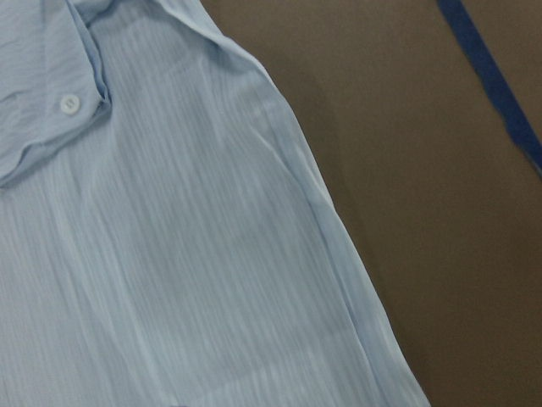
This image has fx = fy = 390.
estimated 3D distance, the point at 49,389 to the point at 339,95 (centimeters) = 24.4
sensor-to-point at 319,289 distance (centimeters) = 20.0
estimated depth of the point at 49,389 (centimeters) = 23.9
